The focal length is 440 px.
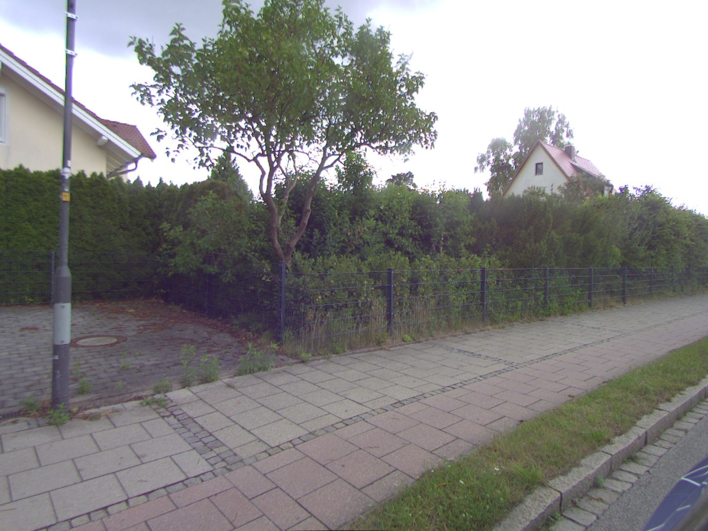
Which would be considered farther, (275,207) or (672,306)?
(672,306)

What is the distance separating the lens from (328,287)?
6693 millimetres

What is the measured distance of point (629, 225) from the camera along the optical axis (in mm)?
15133

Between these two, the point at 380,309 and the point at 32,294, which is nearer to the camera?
the point at 380,309

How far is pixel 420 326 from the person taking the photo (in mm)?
7090

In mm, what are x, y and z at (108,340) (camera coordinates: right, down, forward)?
(-3455, 1007, 6101)

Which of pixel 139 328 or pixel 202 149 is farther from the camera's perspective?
pixel 139 328

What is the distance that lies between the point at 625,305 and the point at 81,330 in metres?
12.9

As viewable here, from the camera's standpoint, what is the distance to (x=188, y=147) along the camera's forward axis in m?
4.65

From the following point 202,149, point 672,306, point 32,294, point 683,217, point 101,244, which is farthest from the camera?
point 683,217

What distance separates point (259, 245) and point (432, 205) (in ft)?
13.5

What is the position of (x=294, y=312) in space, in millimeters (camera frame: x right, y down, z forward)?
(-852, 647, 6323)

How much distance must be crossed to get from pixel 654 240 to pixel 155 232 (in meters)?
16.1

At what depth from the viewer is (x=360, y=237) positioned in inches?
322

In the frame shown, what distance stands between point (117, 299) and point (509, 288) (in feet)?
28.4

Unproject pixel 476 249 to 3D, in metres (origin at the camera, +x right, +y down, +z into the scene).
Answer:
(3.07, -0.39, 11.07)

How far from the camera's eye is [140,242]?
1010 centimetres

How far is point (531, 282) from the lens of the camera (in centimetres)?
969

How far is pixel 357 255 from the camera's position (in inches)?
292

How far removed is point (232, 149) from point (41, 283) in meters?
6.17

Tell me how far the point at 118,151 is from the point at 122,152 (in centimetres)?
10

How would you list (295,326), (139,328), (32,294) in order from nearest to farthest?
(295,326) → (139,328) → (32,294)

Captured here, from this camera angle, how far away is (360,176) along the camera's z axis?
8960mm
